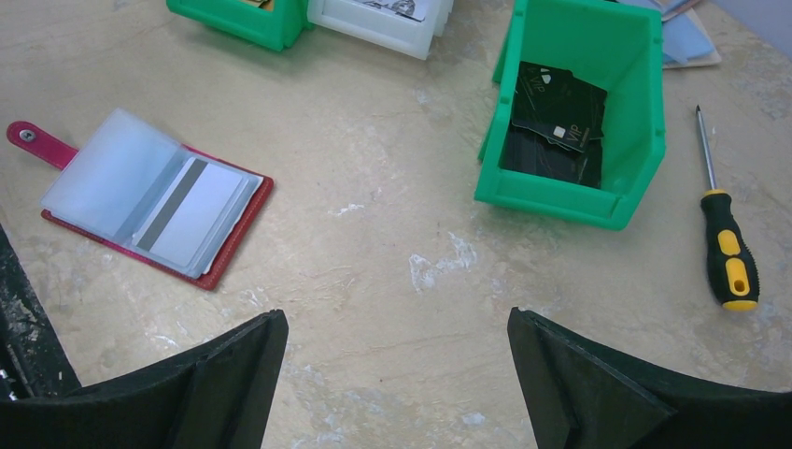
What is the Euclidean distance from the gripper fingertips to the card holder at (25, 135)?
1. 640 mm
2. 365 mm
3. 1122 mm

2

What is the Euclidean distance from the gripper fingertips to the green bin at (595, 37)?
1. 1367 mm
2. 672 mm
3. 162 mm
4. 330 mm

4

